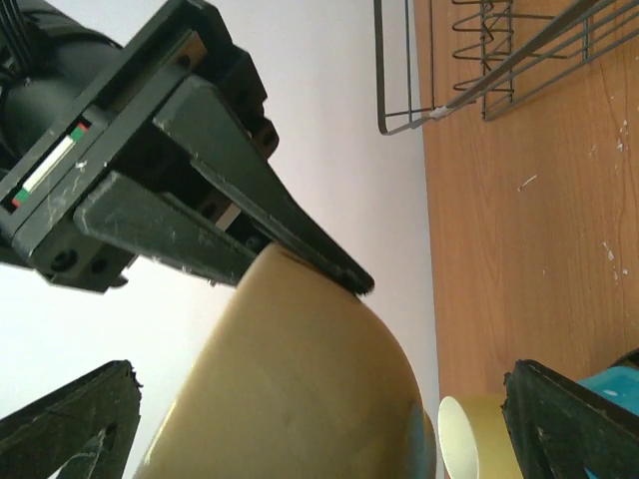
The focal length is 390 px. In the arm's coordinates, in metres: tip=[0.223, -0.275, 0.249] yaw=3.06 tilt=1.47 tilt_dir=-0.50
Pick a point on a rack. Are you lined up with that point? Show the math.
Rack: at (522, 49)
Where the gripper would land if lowered straight down: (396, 380)
Gap right in the picture ≈ -0.114 m, ignoring height (the point only appears right of the landing spot because of the viewpoint)
Gap up in the picture ≈ 0.141 m
Picture right, in the arm's axes = (cos(yaw), sin(yaw)) = (cos(3.06), sin(3.06)) = (-0.997, 0.082)
Picture up, in the arm's axes = (-sin(yaw), cos(yaw)) = (-0.082, -0.997)
Move = gap right × picture right + gap up × picture up = -0.114 × (-0.997, 0.082) + 0.141 × (-0.082, -0.997) = (0.102, -0.150) m
Goal = tip + move = (0.223, -0.275) + (0.102, -0.150) = (0.325, -0.425) m
Length of the move = √(0.102² + (-0.150)²) = 0.181 m
Lined up (within 0.02 m)? 0.181 ≥ 0.02, so no
